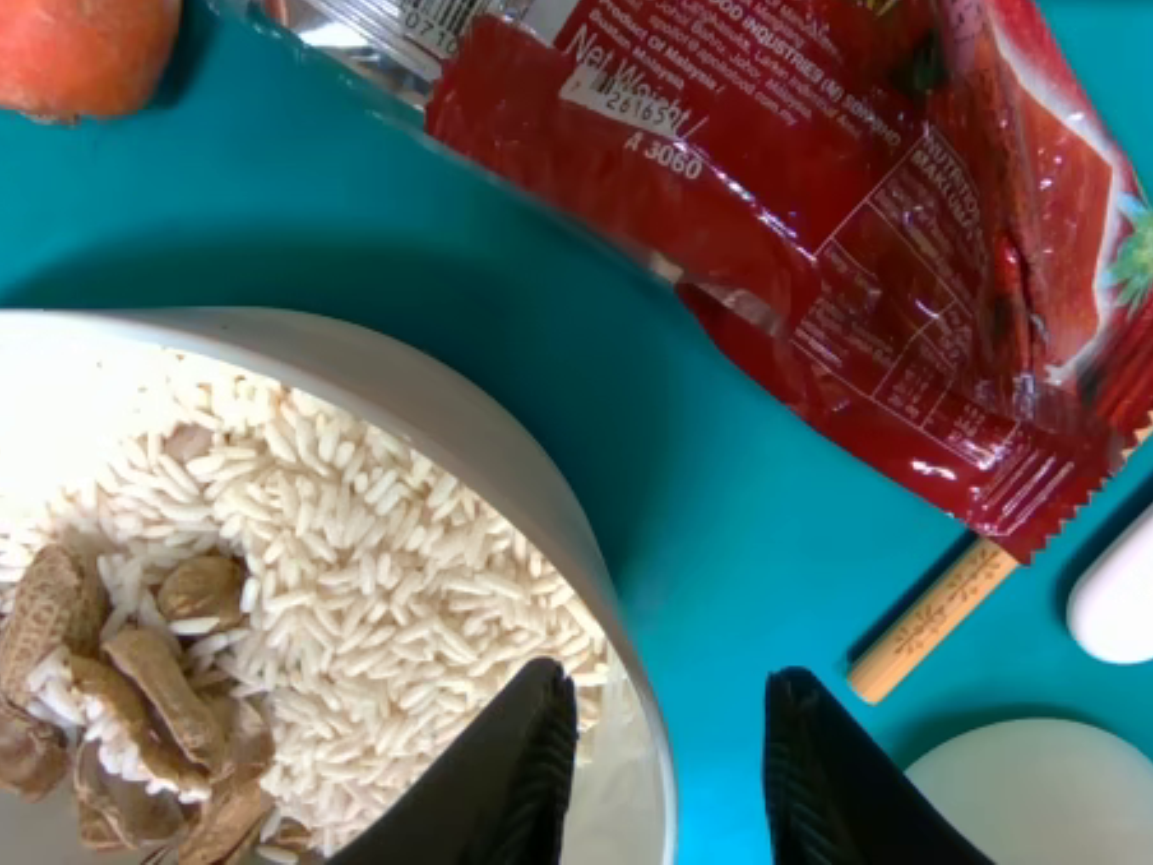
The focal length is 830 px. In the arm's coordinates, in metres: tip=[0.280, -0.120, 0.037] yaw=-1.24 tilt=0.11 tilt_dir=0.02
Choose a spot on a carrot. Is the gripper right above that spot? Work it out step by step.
Carrot: pixel (42, 24)
Going straight down, the gripper lands at: (656, 528)
Gap right in the picture ≈ -0.063 m
Gap up in the picture ≈ 0.071 m
Picture right, in the arm's axes = (cos(yaw), sin(yaw)) = (cos(-1.24), sin(-1.24)) = (0.325, -0.946)
Picture up, in the arm's axes = (-sin(yaw), cos(yaw)) = (0.946, 0.325)
Move = gap right × picture right + gap up × picture up = -0.063 × (0.325, -0.946) + 0.071 × (0.946, 0.325) = (0.047, 0.083) m
Goal = tip + move = (0.280, -0.120) + (0.047, 0.083) = (0.327, -0.037) m
Length of the move = √(0.047² + 0.083²) = 0.095 m
Lined up (within 0.02 m)? 0.095 ≥ 0.02, so no
